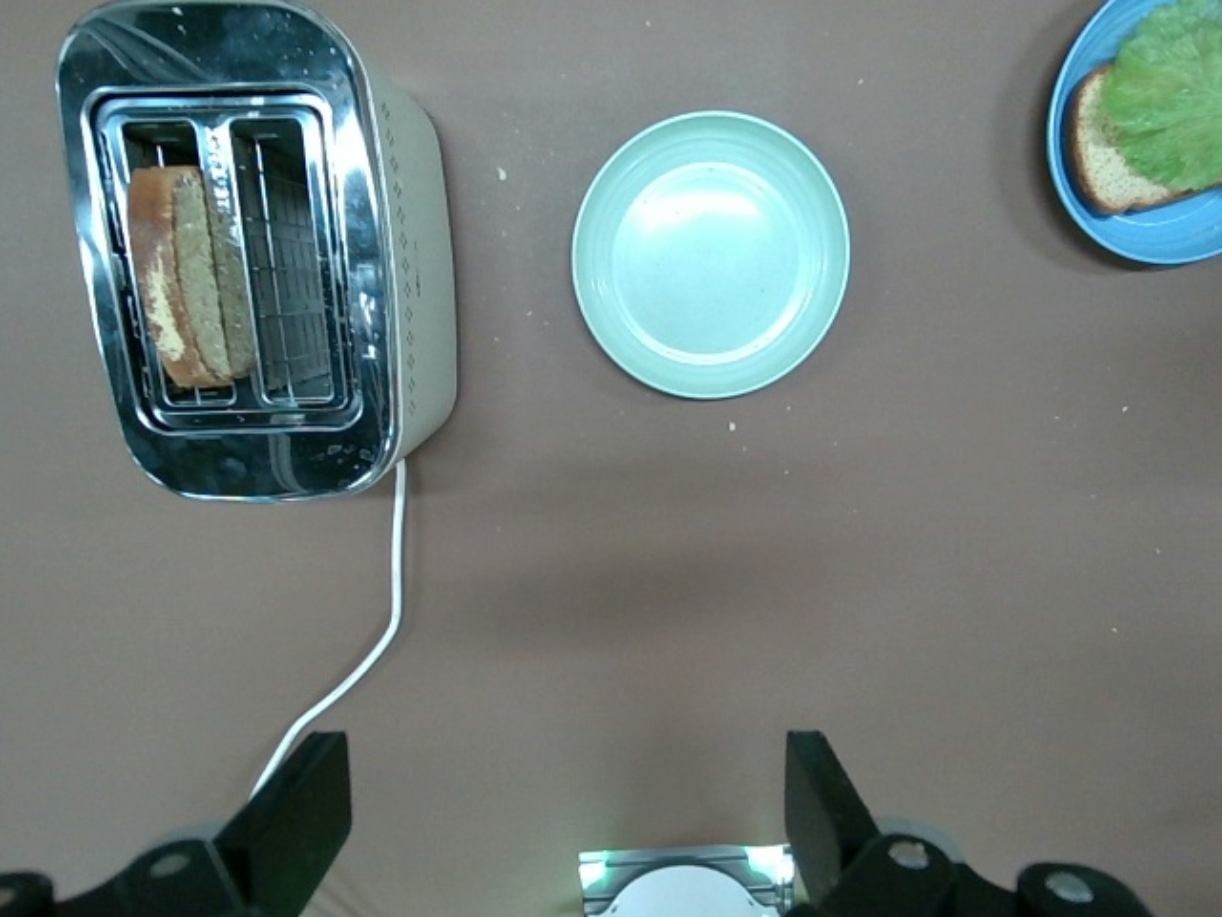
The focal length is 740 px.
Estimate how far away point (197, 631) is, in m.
0.612
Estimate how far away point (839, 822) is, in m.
0.115
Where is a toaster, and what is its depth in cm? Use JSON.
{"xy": [251, 251], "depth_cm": 38.0}
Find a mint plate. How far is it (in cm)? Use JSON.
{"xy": [711, 255], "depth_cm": 54.1}
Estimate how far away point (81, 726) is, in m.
0.633
